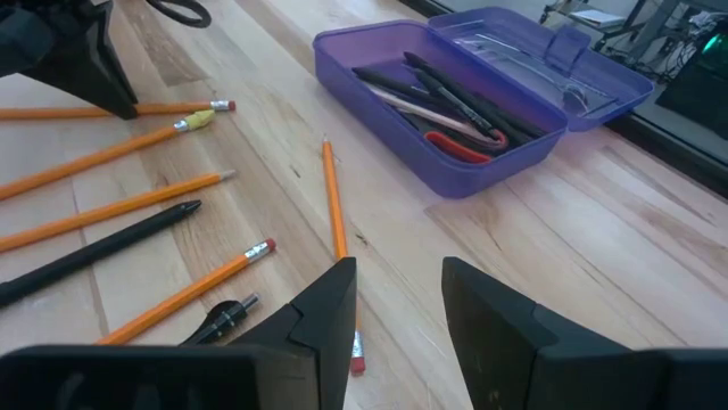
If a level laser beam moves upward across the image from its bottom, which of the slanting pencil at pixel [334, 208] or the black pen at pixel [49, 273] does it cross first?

the black pen

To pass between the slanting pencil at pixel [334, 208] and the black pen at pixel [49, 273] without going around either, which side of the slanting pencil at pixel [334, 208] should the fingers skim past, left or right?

left

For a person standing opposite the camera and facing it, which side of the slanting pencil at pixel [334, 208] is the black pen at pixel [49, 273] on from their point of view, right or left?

right

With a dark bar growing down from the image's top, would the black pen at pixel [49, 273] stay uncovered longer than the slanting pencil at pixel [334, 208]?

yes

